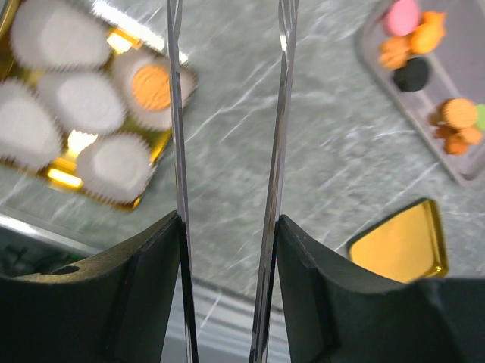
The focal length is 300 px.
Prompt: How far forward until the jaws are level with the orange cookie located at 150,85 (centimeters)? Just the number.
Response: 20.6

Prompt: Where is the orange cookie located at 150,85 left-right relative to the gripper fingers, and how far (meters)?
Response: 0.097 left

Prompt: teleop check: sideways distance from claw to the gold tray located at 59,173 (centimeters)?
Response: 19.7 left

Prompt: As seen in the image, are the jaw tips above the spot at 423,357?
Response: yes

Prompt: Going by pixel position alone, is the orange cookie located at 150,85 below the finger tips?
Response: no

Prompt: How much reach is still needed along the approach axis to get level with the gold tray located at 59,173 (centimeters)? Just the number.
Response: 13.2

